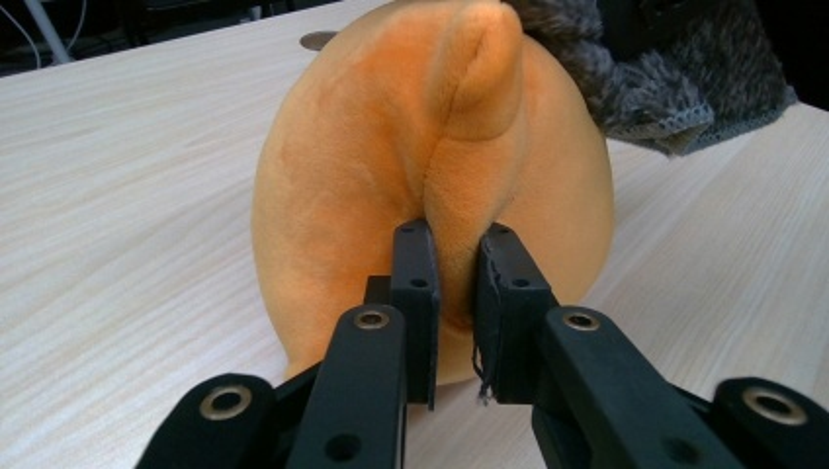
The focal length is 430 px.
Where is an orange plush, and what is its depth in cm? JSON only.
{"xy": [436, 129], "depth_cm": 9.6}
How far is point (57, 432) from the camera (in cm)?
14.8
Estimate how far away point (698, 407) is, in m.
0.06
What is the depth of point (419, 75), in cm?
10.5
